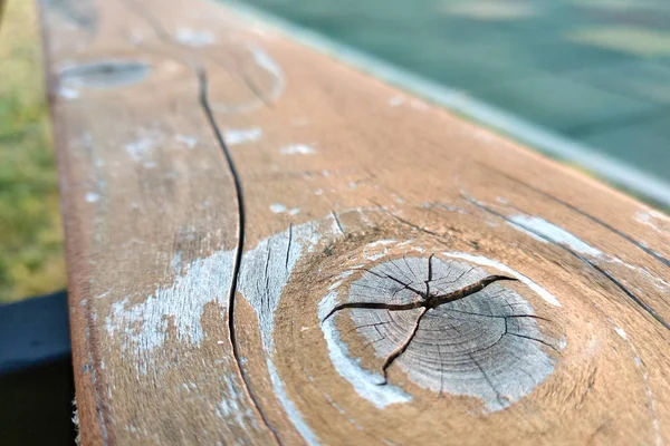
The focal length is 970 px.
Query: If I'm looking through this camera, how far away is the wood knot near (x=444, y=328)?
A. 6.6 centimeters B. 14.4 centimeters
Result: B
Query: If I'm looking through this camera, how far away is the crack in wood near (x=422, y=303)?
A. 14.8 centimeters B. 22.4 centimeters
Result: A
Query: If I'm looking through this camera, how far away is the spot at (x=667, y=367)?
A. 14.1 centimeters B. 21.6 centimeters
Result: A
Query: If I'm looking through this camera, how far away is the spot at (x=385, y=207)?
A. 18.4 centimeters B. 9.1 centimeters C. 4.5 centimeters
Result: A
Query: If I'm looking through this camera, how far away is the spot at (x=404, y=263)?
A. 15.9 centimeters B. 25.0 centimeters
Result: A
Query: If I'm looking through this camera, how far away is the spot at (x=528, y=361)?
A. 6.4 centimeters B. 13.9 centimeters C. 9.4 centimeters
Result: B
